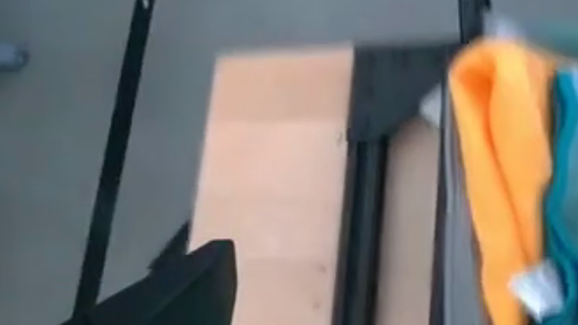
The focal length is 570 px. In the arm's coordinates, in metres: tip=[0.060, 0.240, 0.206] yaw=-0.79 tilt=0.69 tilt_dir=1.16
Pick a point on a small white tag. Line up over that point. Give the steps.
Small white tag: pixel (534, 285)
Where the gripper would land: (482, 304)
Offset right in the picture ≈ 0.021 m
Offset up in the picture ≈ 0.007 m
Picture right, in the arm's axes = (cos(yaw), sin(yaw)) = (cos(-0.79), sin(-0.79)) = (0.704, -0.710)
Picture up, in the arm's axes = (-sin(yaw), cos(yaw)) = (0.710, 0.704)
Move = offset right × picture right + offset up × picture up = 0.021 × (0.704, -0.710) + 0.007 × (0.710, 0.704) = (0.020, -0.010) m
New position = tip + move = (0.060, 0.240) + (0.020, -0.010) = (0.080, 0.230) m
Distance to move = √(0.020² + (-0.010)²) = 0.022 m
Lined up before moving (within 0.02 m)? 0.022 ≥ 0.02, so no
